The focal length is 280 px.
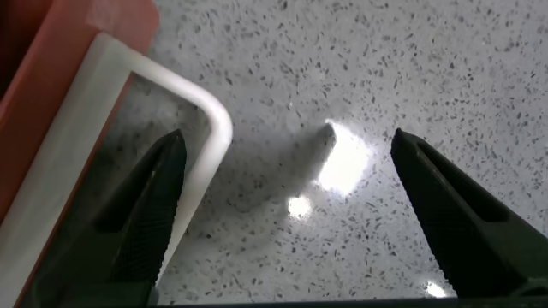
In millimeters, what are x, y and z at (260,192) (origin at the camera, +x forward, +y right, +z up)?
(157, -5, -22)

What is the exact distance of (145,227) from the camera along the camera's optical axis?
0.268ft

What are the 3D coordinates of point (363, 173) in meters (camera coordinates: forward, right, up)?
(0.167, 0.057, -0.012)

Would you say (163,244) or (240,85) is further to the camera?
(240,85)

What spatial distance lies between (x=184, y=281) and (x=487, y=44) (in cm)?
23.1

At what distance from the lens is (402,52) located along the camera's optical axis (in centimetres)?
16.0

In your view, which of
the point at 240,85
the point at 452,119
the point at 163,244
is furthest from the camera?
the point at 452,119

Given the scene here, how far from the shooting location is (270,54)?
14.8 cm

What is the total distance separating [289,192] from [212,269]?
0.063 metres

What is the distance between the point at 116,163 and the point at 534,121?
260 millimetres

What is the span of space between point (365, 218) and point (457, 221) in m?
0.093

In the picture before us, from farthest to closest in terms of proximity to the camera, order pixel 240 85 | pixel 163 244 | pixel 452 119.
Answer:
pixel 452 119
pixel 240 85
pixel 163 244

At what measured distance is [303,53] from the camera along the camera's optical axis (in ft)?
0.495

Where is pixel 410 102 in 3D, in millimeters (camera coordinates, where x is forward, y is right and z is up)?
(165, 85, 30)

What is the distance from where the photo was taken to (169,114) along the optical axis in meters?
0.144

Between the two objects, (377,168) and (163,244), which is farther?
(377,168)

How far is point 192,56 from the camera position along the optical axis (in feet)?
0.466

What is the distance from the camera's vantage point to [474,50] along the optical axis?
16.8 cm

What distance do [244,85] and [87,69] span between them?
0.241 feet

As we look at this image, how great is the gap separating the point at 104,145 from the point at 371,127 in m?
0.147

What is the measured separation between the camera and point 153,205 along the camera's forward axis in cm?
8.6

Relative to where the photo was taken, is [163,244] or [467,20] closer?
[163,244]

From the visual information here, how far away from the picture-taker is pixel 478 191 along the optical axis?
83mm
